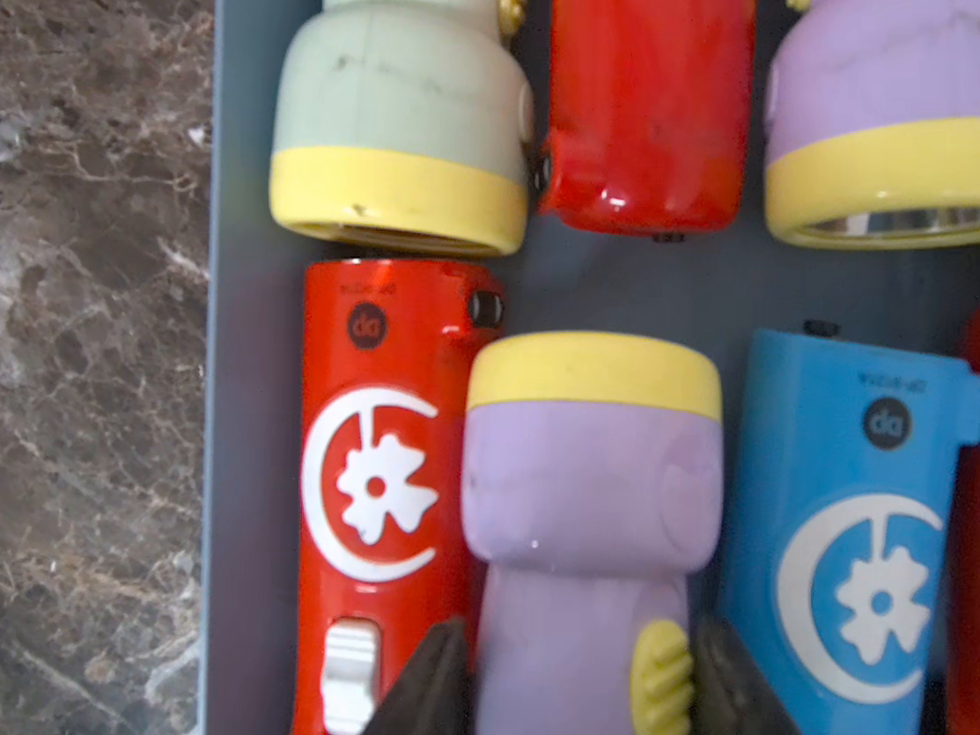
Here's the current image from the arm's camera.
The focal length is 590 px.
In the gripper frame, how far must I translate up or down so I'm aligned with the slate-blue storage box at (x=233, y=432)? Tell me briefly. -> Looks like 24 mm up.
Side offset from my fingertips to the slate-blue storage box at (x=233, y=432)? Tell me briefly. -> Approximately 61 mm left.
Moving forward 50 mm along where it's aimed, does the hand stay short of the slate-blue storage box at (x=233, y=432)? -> No
